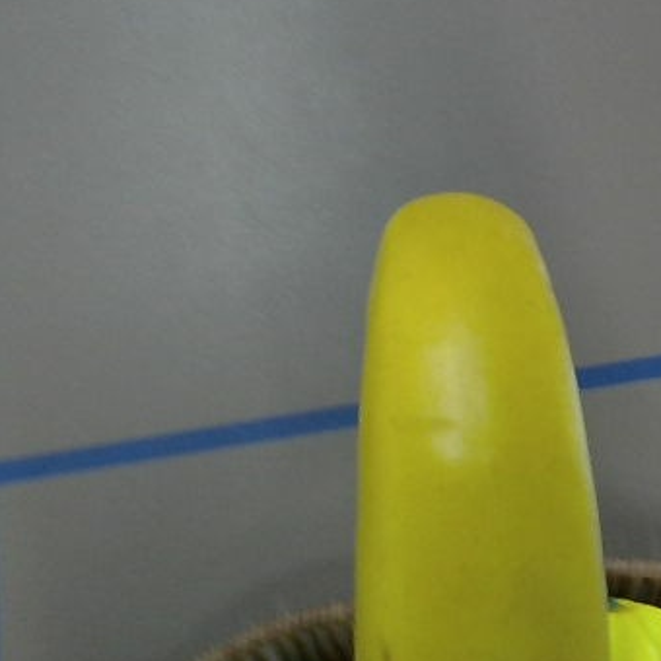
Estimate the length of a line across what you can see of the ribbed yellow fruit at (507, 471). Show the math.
True size ≈ 3.6 cm
Edge pixels: (360, 471), (590, 471)
Size in pixels = 590 - 360 = 230 px
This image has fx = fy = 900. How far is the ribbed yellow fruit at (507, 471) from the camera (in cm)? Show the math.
Depth = focal length × true size / size in pixels = 900 × 3.6 / 230 = 14.1 cm
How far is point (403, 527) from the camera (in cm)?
13.5
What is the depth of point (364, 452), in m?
0.149
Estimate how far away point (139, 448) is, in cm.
38.4
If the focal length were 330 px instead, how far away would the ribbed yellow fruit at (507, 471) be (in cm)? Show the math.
Depth = focal length × true size / size in pixels = 330 × 3.6 / 230 = 5.2 cm
